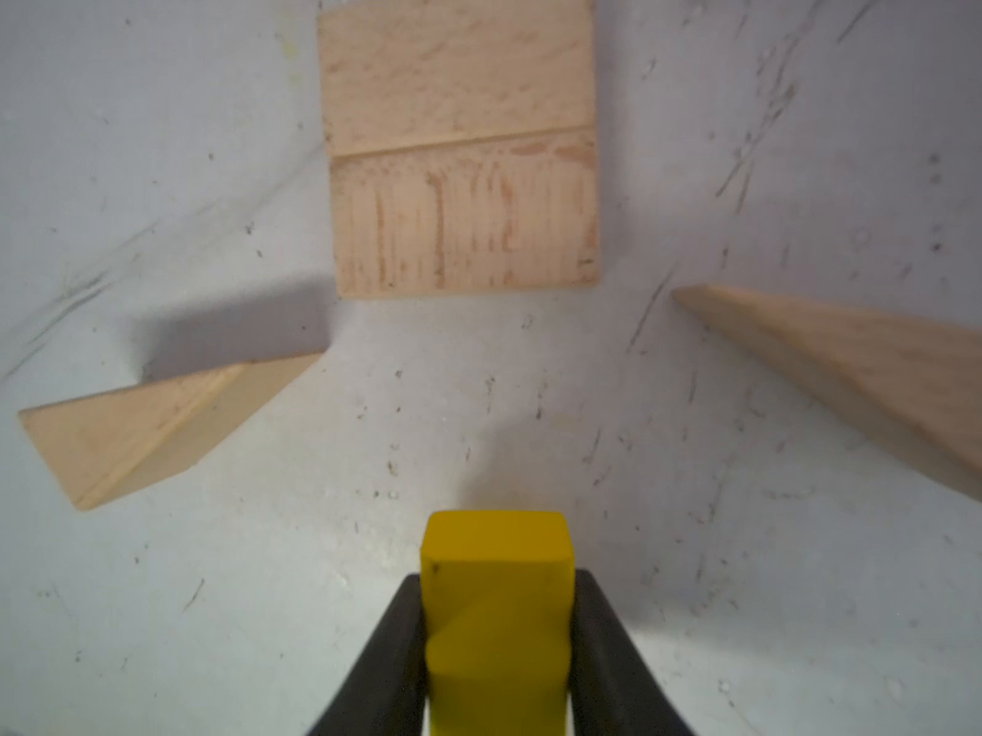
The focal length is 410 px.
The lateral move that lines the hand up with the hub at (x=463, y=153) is 0.8 centimetres to the left.
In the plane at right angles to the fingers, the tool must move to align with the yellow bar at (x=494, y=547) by 0.0 centimetres to the left and 2.1 centimetres up.
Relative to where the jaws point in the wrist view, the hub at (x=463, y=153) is 8.6 centimetres up.
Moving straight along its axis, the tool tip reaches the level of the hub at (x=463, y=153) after 3.6 centimetres.
